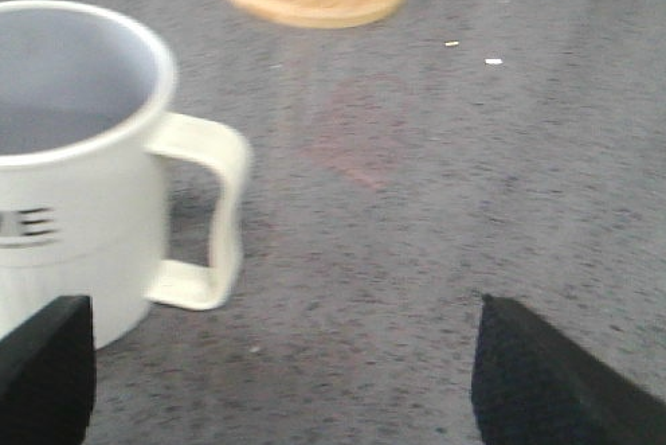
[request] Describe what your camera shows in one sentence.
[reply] An off-white mug with dark lettering stands on a speckled dark grey surface, with the edge of a light wooden object at the top and two black gripper fingers at the bottom.
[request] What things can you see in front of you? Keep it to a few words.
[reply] A mug, part of a light wooden object, two dark gripper fingers, a speckled grey surface
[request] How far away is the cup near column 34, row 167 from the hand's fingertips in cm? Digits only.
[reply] 8.9
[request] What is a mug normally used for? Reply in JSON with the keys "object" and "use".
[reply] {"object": "mug", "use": "holding drinks"}
